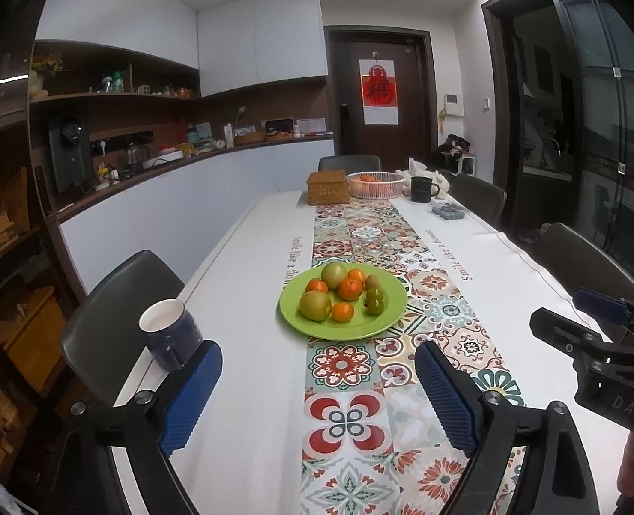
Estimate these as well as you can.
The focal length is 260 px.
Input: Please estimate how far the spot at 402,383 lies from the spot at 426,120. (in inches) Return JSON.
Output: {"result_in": 99.8}
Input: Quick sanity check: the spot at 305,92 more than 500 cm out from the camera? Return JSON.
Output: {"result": false}
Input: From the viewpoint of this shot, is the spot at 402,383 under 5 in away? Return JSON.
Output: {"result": false}
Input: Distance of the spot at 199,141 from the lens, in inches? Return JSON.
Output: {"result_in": 81.8}
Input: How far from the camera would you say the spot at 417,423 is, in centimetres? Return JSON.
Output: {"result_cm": 24.5}
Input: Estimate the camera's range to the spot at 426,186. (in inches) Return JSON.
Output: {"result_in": 37.5}
